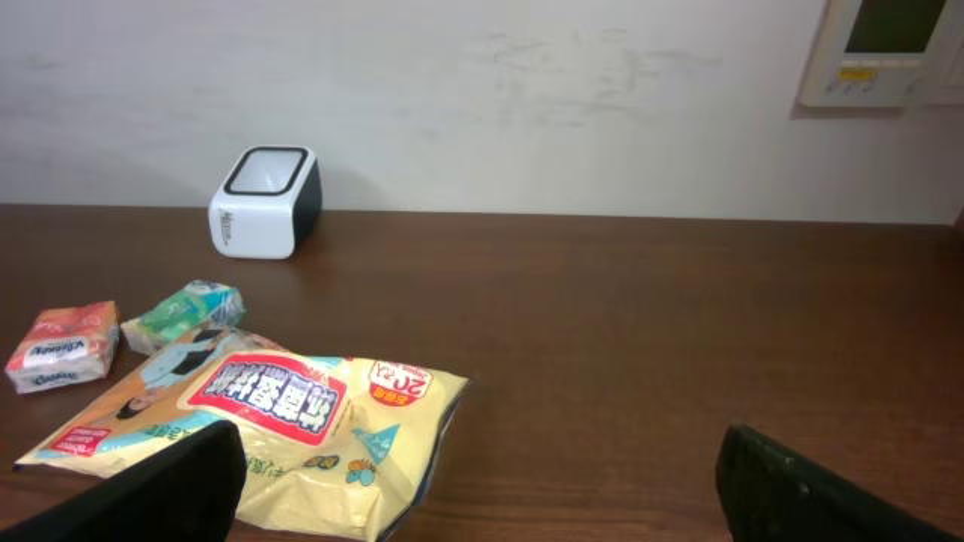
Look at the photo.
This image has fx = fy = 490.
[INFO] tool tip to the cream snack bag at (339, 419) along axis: 150 mm
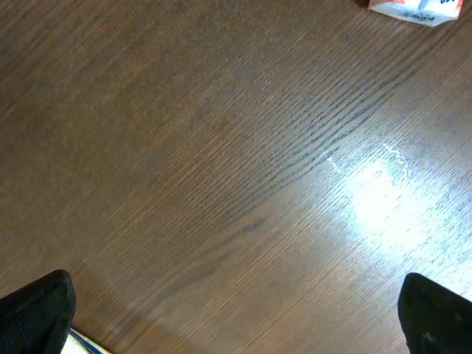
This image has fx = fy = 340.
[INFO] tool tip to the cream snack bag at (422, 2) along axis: 156 mm
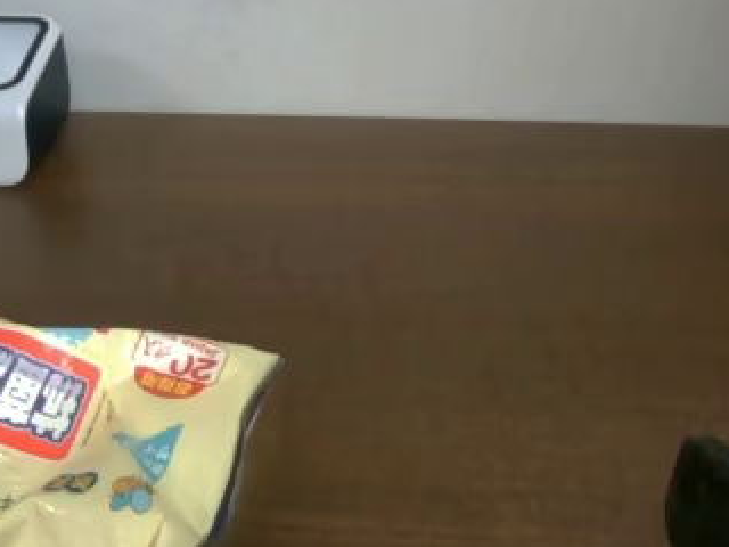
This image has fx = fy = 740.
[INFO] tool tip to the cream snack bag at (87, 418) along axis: 154 mm
